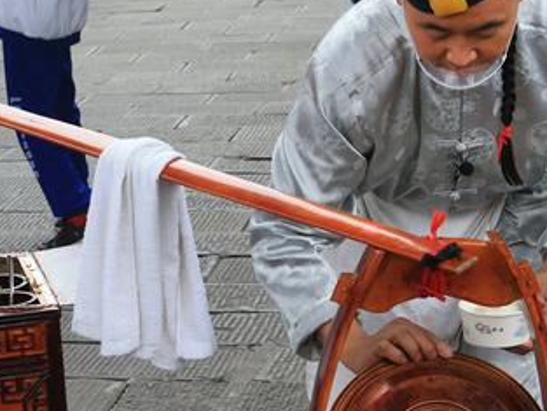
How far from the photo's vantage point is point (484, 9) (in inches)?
104

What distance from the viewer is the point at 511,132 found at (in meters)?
2.91

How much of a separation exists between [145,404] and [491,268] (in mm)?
2501

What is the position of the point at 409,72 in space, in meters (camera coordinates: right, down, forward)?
(0.23, -0.22, 2.84)

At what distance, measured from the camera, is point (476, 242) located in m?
2.59

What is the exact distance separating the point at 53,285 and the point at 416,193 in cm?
83

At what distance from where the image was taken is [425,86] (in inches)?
112

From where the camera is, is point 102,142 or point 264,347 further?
point 264,347

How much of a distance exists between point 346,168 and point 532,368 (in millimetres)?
585

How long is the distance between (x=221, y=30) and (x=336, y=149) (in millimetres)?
8345

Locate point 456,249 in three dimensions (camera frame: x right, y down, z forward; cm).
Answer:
(27, 7, 255)

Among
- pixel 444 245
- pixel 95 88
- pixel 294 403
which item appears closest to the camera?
pixel 444 245

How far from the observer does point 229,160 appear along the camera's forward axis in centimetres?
763

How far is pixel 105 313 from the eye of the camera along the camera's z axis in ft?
9.20

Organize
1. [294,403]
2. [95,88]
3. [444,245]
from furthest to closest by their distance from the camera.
1. [95,88]
2. [294,403]
3. [444,245]

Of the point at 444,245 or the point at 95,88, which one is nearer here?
the point at 444,245

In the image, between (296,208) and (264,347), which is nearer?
(296,208)

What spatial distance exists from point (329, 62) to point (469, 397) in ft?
2.01

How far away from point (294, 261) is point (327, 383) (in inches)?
13.0

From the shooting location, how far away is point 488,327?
9.10ft

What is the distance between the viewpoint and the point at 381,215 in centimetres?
313

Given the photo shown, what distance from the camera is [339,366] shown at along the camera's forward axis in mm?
3038

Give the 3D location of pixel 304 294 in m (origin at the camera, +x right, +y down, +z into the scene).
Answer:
(0.05, 0.15, 2.83)
